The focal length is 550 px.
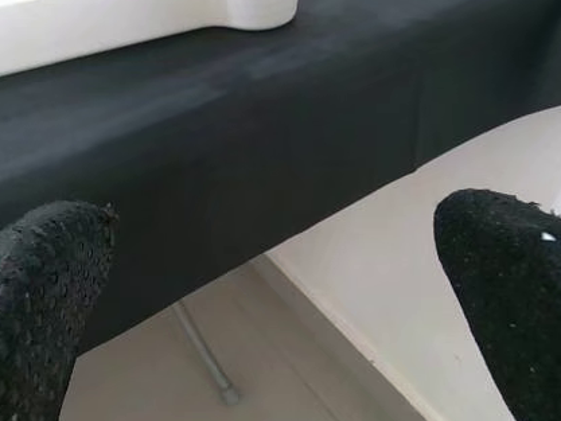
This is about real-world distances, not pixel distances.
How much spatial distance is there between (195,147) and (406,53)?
139 mm

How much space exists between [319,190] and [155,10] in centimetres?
12.7

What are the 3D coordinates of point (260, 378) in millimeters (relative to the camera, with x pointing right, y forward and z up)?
(-33, 901, -270)

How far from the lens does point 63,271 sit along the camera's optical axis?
79mm

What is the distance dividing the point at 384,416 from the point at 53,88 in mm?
799

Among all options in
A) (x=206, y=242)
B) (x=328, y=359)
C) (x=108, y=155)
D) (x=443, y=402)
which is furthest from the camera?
(x=328, y=359)

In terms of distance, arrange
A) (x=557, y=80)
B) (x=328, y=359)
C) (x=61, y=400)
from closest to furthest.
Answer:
(x=61, y=400), (x=557, y=80), (x=328, y=359)

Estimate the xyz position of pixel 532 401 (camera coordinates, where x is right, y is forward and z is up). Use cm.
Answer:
(3.4, 7.8, -2.6)

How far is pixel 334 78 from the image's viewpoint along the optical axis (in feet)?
0.885

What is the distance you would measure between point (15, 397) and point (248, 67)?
21.2 centimetres

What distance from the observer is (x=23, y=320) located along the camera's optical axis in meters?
0.065

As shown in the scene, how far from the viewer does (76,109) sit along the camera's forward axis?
0.225 m

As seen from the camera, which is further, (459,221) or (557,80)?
(557,80)

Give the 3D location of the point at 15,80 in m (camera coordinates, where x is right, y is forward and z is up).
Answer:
(-0.122, 0.238, 0.060)

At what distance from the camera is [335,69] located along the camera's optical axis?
0.270 m

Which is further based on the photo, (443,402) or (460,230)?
(443,402)

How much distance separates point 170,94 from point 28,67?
72mm

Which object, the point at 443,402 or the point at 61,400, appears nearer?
the point at 61,400

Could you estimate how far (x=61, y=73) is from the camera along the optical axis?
0.806 feet

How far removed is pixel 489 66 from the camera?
35.8 cm

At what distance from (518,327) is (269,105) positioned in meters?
0.184

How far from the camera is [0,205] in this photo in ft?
0.634

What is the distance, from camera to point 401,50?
0.973 ft
